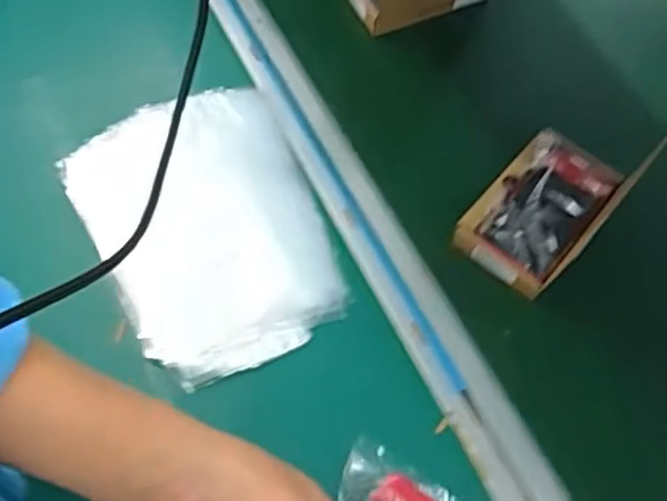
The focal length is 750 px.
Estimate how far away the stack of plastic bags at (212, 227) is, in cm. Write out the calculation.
Edge pixels: (145, 105), (269, 362)
Physical size: about 22.8 cm
Apparent size = sqrt((269 - 145)^2 + (362 - 105)^2) = 285 px
Depth = focal length * physical size / apparent size = 750 * 22.8 / 285 = 60.0 cm
